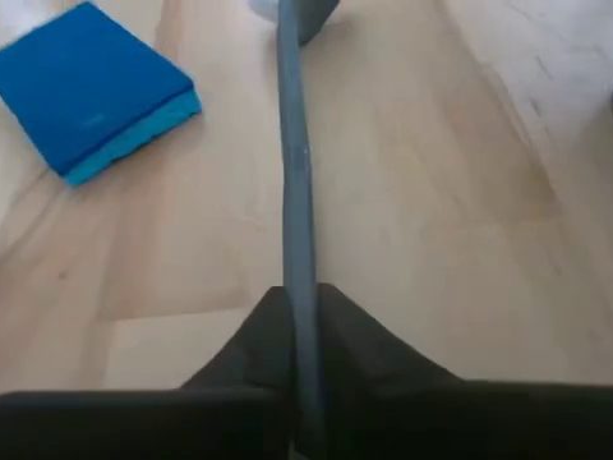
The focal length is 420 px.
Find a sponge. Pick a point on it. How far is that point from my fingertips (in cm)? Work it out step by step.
Where the fingertips would meet: pixel (299, 303), depth ≈ 10.9 cm
Sponge: pixel (93, 91), depth ≈ 17.2 cm
Ahead = object depth − fingertip depth = 17.2 − 10.9 = 6.3 cm
Right of the fingertips ≈ -8.0 cm
Down from the fingertips ≈ -7.7 cm
Distance = √(ahead² + right² + down²) = √(6.3² + (-8.0)² + (-7.7)²) = 12.8 cm
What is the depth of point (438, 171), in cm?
13.5
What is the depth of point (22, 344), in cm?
12.4
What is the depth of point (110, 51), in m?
0.186
